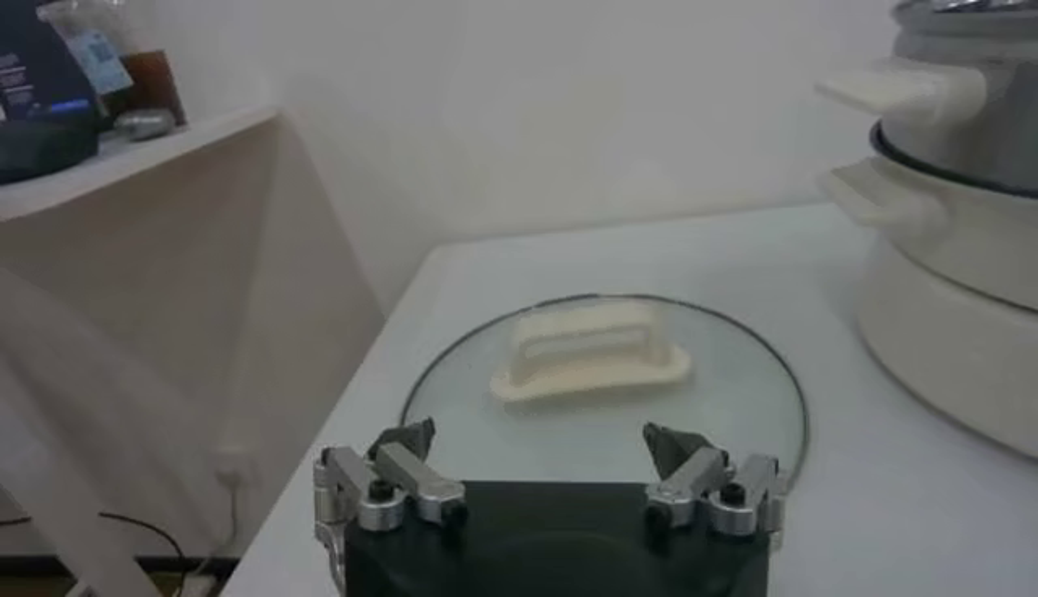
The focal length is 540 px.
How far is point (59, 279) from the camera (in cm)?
81.8
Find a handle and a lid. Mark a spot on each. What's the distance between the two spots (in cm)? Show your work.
Handle: pixel (887, 206), depth ≈ 28.5 cm
Lid: pixel (513, 435), depth ≈ 37.4 cm
Difference in the image plane ≈ 25.0 cm
Depth difference = 37.4 - 28.5 = 8.9 cm
Total distance = √(difference in the image plane² + depth difference²) = √(25.0² + 8.9²) = 26.5 cm
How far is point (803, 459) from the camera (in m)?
0.313
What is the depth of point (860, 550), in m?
0.261
